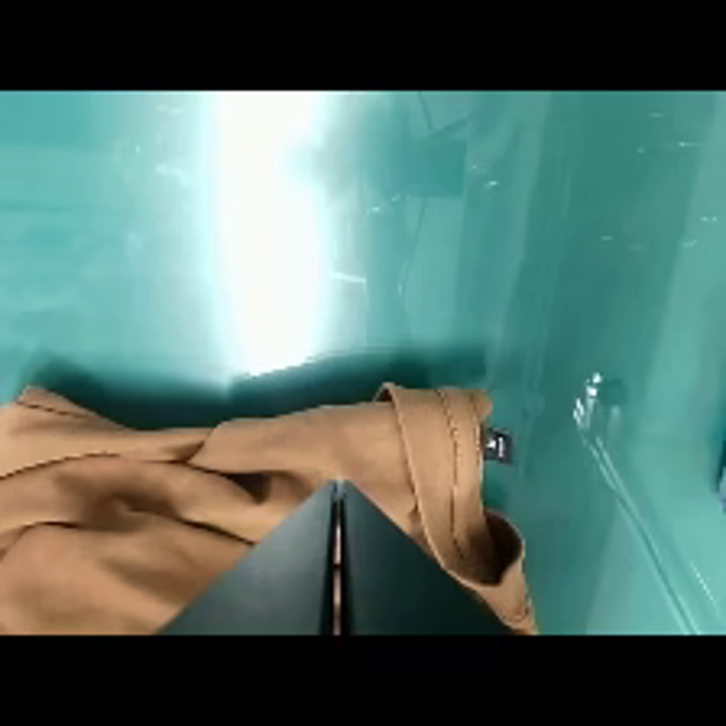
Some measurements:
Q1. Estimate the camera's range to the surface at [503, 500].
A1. 14 inches

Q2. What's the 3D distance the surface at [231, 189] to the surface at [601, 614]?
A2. 11 inches

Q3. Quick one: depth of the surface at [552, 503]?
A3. 14 inches

